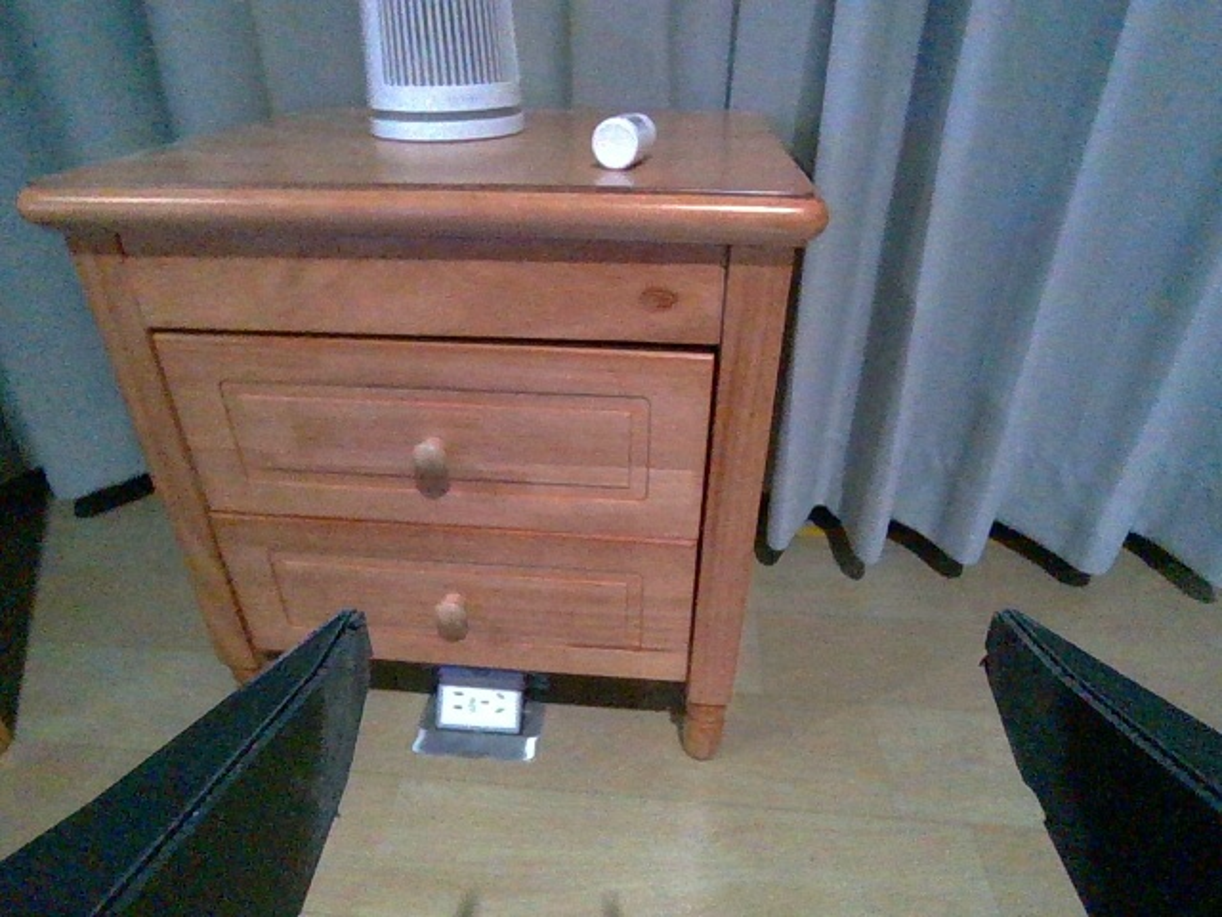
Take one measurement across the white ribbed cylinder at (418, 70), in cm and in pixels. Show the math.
Physical span ≈ 11.8 cm
Edges: (365, 70), (518, 70)
Span in the image = 518 − 365 = 153 px
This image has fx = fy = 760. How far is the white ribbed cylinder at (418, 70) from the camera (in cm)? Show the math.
Distance from the camera = focal length × physical span / span in the image = 760 × 11.8 / 153 = 58.6 cm
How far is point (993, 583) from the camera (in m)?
0.90
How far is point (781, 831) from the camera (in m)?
0.64
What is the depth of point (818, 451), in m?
0.88
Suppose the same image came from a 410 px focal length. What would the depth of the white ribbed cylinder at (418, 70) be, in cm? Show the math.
Distance from the camera = focal length × physical span / span in the image = 410 × 11.8 / 153 = 31.6 cm
